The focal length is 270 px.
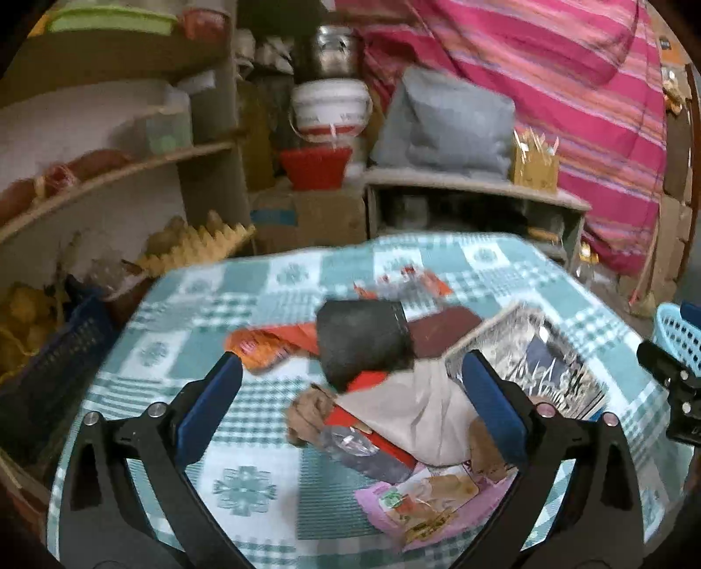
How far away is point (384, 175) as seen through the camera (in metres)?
0.813

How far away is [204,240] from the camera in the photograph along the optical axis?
692 millimetres

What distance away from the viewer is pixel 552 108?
728 mm

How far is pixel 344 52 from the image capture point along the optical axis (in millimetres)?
702

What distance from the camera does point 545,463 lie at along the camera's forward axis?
4.2 centimetres

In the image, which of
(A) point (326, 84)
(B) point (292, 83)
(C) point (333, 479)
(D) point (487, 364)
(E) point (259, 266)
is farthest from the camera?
(B) point (292, 83)

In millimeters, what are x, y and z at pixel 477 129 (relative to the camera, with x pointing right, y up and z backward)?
(396, 465, -684)

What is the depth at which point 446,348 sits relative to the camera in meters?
0.228

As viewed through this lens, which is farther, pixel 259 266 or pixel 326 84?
pixel 326 84

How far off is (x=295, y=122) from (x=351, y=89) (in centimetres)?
25.1

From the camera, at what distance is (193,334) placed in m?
0.291

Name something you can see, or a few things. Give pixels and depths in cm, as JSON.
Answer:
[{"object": "silver printed packet", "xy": [548, 363], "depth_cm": 15.0}, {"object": "orange wrapper", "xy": [258, 345], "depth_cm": 23.9}, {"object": "green checked tablecloth", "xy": [245, 485], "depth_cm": 14.3}, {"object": "pink snack packet", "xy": [421, 504], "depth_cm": 11.7}, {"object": "black cup", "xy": [363, 342], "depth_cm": 20.8}]

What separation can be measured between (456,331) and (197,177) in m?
0.841

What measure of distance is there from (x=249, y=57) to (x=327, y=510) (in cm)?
111.6

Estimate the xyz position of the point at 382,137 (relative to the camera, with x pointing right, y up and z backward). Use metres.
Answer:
(0.117, 0.519, -0.891)

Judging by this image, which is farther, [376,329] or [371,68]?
[371,68]

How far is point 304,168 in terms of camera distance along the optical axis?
0.738 metres

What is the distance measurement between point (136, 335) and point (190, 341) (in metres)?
0.106
